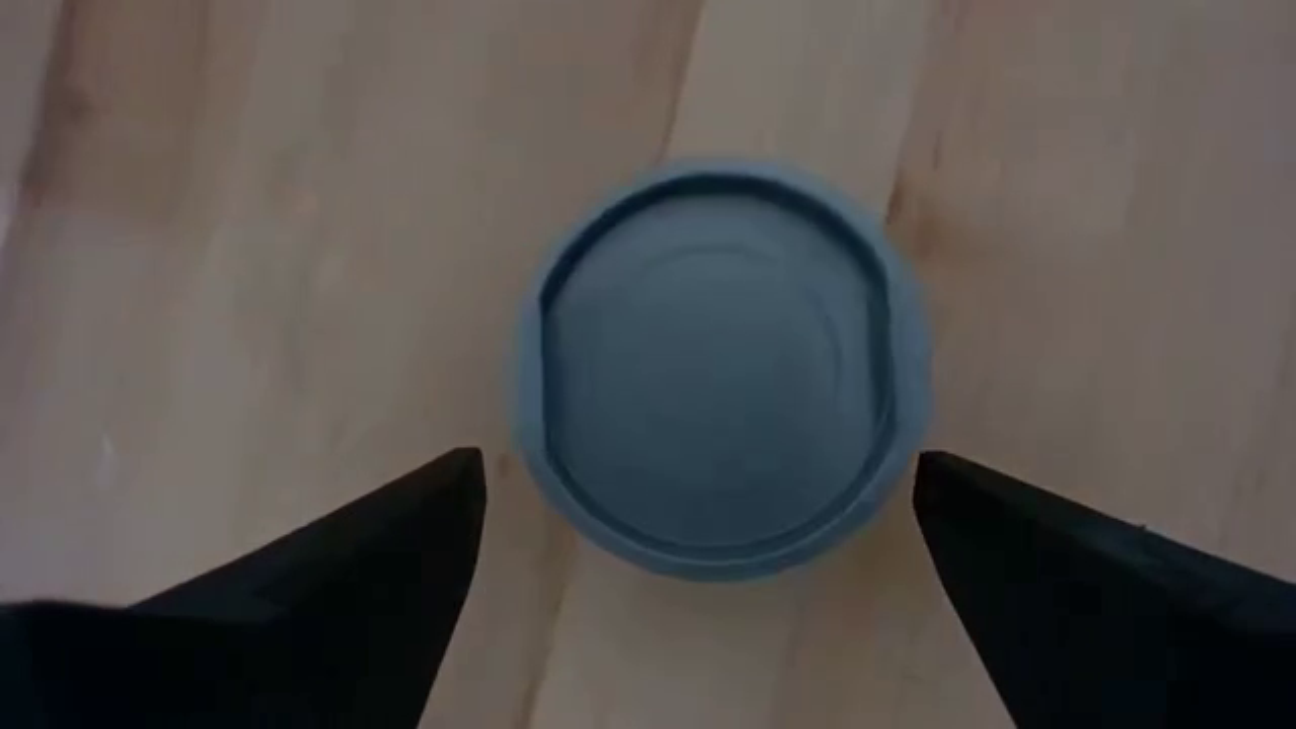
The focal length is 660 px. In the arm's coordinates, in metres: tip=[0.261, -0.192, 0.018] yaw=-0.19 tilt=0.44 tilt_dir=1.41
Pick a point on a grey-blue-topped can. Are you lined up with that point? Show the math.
Grey-blue-topped can: pixel (707, 365)
Where the gripper would land: (712, 486)
Gap right in the image ≈ -0.001 m
Gap up in the image ≈ 0.020 m
Image right, in the arm's axes = (cos(yaw), sin(yaw)) = (cos(-0.19), sin(-0.19)) = (0.982, -0.189)
Image up, in the arm's axes = (-sin(yaw), cos(yaw)) = (0.189, 0.982)
Move = gap right × image right + gap up × image up = -0.001 × (0.982, -0.189) + 0.020 × (0.189, 0.982) = (0.003, 0.020) m
Target = tip + move = (0.261, -0.192) + (0.003, 0.020) = (0.264, -0.172) m
Distance to move = √(0.003² + 0.020²) = 0.02022 m
Lined up (within 0.02 m)? 0.02022 ≥ 0.02, so no
